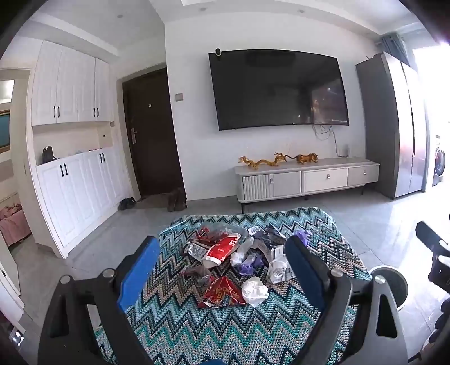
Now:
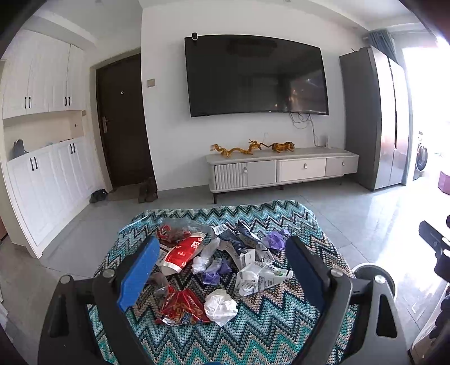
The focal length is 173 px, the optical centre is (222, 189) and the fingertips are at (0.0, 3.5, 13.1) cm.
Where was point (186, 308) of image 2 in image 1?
[227, 291]
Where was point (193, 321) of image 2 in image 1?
[231, 303]
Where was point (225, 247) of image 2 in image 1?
[257, 245]
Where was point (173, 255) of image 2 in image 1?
[214, 251]
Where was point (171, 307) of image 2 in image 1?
[213, 291]
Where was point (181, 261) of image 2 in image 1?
[221, 256]
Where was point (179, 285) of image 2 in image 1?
[218, 276]
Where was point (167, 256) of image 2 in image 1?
[208, 252]
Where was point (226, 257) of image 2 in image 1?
[259, 253]
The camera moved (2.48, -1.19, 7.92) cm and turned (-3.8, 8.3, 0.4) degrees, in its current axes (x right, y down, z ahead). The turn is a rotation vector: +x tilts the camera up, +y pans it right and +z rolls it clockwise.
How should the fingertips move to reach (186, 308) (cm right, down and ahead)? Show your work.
Match in image 1: (227, 291)
Lens distortion: too large to triangulate
Estimated depth ≈ 22.2 cm
Right of the camera ≈ -5.7 cm
Down from the camera ≈ 19.0 cm
From the fingertips = (right, down, depth) - fingertips = (-5.7, 19.0, 22.2) - (0.0, 3.5, 13.1) = (-5.7, 15.5, 9.1) cm
Between the fingers? no
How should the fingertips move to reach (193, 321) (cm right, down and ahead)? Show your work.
Match in image 1: (231, 303)
Lens distortion: too large to triangulate
Estimated depth ≈ 21.6 cm
Right of the camera ≈ -4.8 cm
Down from the camera ≈ 21.4 cm
From the fingertips = (right, down, depth) - fingertips = (-4.8, 21.4, 21.6) - (0.0, 3.5, 13.1) = (-4.8, 17.9, 8.5) cm
Between the fingers? no
